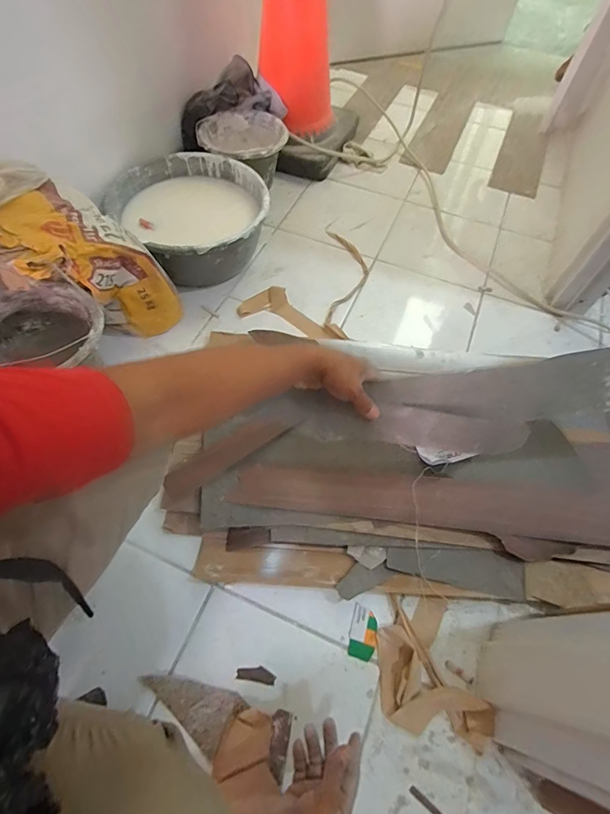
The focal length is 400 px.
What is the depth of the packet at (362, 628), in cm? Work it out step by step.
Edge pixels: (366, 607), (359, 660)
Actual size ≈ 8.5 cm
Size in pixels = √((366 - 359)² + (660 - 607)²) = 53 px
Distance from the camera = focal length · actual size / size in pixels = 400 · 8.5 / 53 = 64.2 cm
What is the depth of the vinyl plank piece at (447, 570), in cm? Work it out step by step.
Edge pixels: (388, 548), (524, 584)
Actual size ≈ 24.2 cm
Size in pixels = √((524 - 388)² + (584 - 548)²) = 141 px
Distance from the camera = focal length · actual size / size in pixels = 400 · 24.2 / 141 = 68.7 cm
